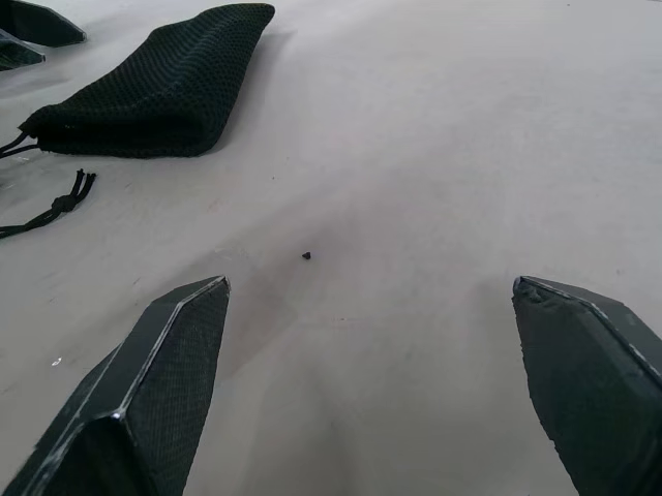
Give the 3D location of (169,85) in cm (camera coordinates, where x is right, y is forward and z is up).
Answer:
(-7.4, 19.2, 7.8)

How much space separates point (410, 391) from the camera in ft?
0.34

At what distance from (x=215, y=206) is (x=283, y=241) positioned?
0.120 ft

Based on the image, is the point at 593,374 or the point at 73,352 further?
the point at 73,352

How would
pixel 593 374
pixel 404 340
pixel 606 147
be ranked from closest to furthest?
pixel 593 374 → pixel 404 340 → pixel 606 147

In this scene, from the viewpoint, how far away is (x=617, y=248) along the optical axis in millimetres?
125

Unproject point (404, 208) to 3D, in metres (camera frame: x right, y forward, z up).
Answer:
(0.028, 0.146, 0.014)

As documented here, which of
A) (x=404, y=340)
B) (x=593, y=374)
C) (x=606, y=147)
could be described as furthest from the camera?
(x=606, y=147)

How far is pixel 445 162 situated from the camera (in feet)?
0.53

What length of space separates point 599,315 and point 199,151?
0.17 m

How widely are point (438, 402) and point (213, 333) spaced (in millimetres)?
56

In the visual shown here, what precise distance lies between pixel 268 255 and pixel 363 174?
2.05 inches

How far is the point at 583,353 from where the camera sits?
70mm

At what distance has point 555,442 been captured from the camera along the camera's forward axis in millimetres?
75

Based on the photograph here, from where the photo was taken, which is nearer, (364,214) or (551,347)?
(551,347)

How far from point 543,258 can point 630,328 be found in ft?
0.20

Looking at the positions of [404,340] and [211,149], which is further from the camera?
[211,149]

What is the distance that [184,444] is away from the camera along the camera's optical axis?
0.07 meters

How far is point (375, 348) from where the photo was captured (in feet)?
0.37

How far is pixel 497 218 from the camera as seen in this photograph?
138mm

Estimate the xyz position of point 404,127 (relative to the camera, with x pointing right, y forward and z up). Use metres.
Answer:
(0.035, 0.179, 0.053)

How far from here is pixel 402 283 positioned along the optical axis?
0.409 ft

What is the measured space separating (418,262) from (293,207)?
0.05m
